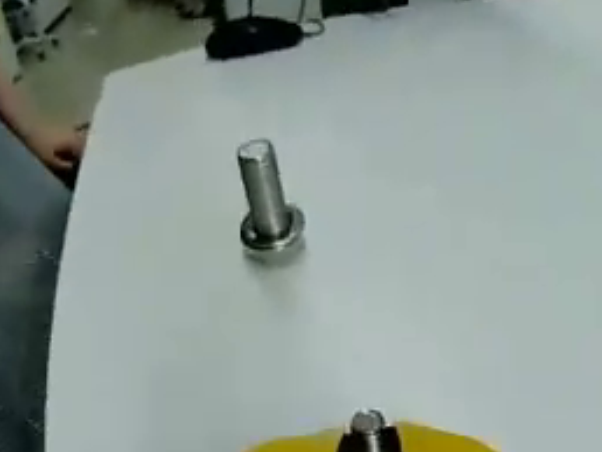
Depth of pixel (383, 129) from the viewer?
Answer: 0.376 m
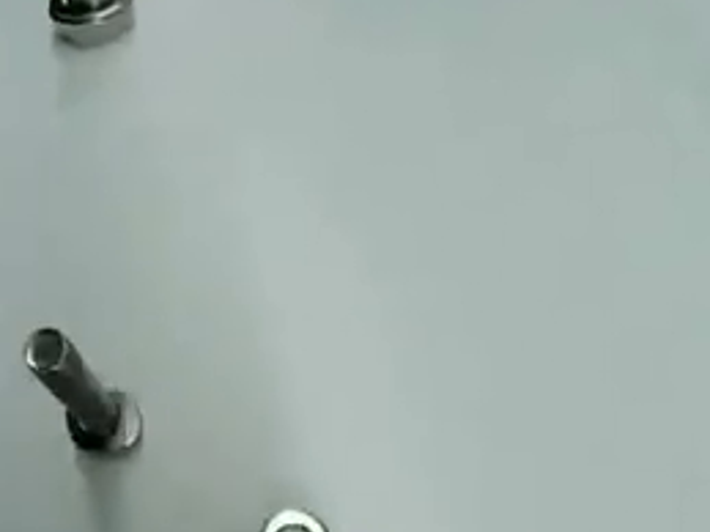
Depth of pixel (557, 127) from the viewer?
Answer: 0.243 m
